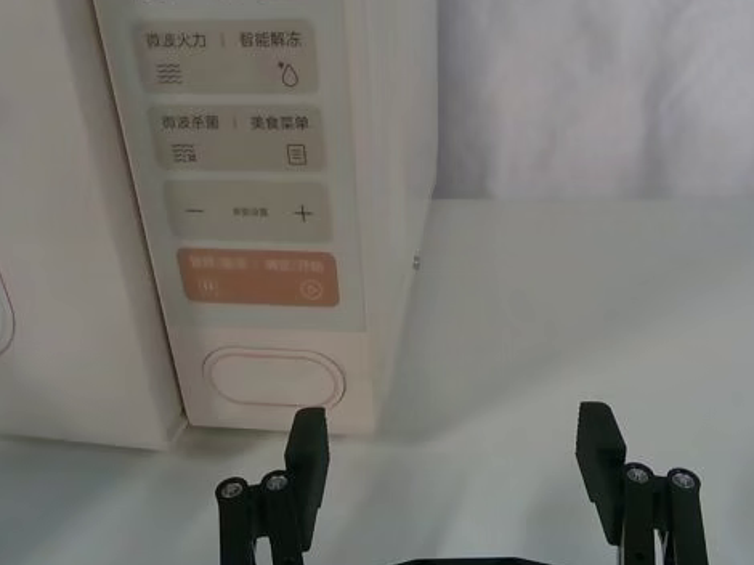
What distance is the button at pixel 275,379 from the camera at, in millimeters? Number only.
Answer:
245
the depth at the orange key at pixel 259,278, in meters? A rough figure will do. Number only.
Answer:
0.23
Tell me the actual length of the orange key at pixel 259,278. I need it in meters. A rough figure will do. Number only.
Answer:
0.06
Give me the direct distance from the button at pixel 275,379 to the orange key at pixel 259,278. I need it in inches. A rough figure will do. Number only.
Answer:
2
